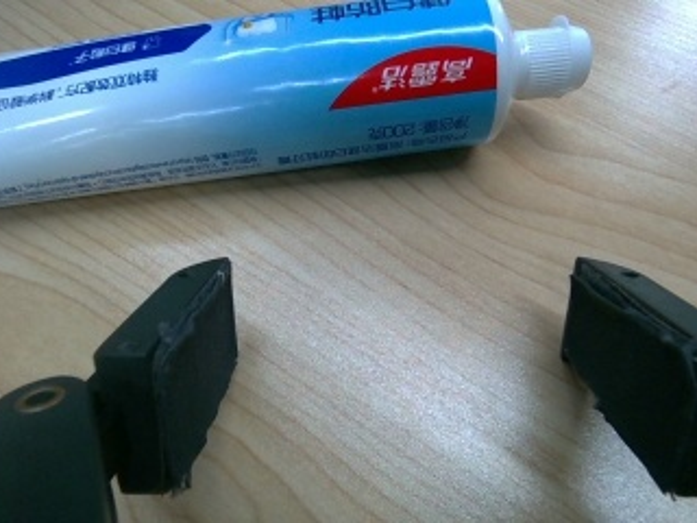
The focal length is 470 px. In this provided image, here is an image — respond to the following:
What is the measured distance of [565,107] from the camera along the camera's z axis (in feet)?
0.459

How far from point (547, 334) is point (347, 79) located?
0.072 m

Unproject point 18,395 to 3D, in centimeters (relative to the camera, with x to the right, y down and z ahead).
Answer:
(-4.3, 1.7, 6.1)

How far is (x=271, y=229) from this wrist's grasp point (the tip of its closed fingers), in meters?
0.036

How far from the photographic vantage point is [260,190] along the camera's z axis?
0.419ft

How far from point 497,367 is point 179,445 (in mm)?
66

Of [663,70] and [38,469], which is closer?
[38,469]

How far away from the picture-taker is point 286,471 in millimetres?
93

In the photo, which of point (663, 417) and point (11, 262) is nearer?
point (663, 417)

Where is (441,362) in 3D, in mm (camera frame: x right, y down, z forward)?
(20, 22, 103)

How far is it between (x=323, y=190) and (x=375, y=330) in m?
0.042

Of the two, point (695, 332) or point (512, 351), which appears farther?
point (512, 351)

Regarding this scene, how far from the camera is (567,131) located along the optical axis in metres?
0.135

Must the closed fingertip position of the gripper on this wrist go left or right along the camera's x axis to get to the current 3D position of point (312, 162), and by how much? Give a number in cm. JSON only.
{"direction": "left", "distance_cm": 2.0}

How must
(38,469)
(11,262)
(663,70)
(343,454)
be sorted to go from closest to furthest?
(38,469), (343,454), (11,262), (663,70)

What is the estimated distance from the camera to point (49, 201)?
0.419ft

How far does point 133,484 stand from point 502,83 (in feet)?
0.342

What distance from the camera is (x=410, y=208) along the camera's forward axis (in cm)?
12.3

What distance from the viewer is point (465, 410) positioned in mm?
98

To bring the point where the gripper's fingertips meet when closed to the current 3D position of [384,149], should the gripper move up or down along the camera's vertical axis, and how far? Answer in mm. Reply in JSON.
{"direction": "up", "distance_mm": 36}

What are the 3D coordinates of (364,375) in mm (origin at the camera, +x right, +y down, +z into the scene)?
(4, 25, 102)

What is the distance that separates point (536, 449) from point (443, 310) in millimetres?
35

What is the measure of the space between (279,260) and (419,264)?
0.034m

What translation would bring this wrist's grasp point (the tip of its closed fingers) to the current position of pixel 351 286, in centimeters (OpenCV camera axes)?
(-1.0, -0.3, 0.1)

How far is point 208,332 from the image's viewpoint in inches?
3.13

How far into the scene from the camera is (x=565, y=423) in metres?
0.096

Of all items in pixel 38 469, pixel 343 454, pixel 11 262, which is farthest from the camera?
pixel 11 262
